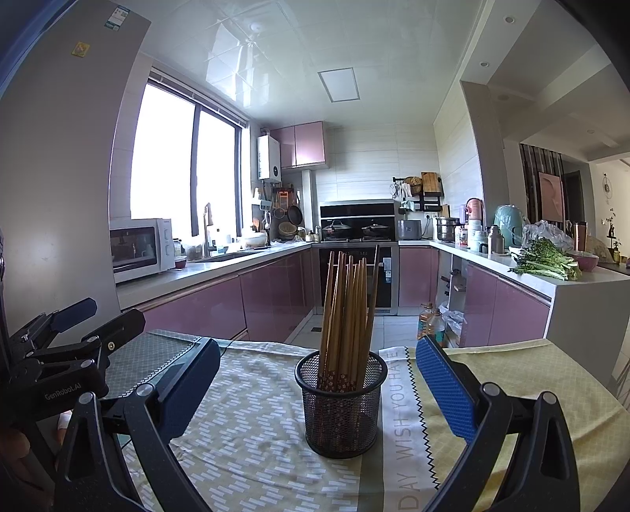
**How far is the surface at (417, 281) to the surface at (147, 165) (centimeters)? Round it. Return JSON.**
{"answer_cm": 259}

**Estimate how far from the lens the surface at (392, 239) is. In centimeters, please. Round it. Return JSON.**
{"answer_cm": 255}

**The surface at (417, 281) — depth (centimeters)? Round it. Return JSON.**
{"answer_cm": 235}

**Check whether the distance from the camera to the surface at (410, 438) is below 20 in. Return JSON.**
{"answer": true}

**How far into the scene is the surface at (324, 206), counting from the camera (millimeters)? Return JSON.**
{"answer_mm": 2888}

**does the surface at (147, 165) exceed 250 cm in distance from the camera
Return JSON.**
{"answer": false}

